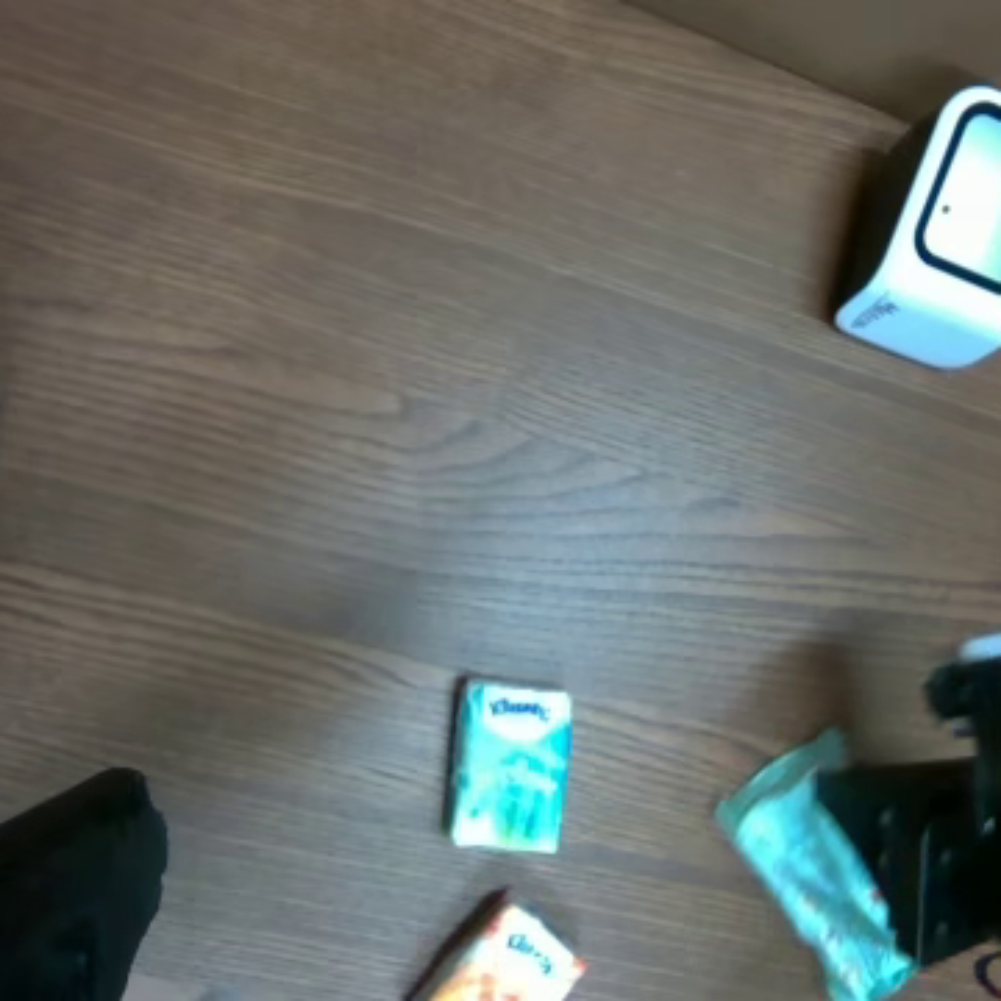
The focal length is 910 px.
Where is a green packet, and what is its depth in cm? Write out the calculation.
Pixel: (513, 749)
Opposite edges: (502, 850), (518, 687)
Span in the image = sqrt((518 - 502)^2 + (850 - 687)^2) = 164 px
Physical span: about 7.5 cm
Depth = focal length * physical span / span in the image = 910 * 7.5 / 164 = 41.6 cm
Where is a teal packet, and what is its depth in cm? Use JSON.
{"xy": [791, 838], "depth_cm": 47.0}
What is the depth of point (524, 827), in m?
0.417
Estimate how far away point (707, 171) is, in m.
0.506
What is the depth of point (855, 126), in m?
0.533
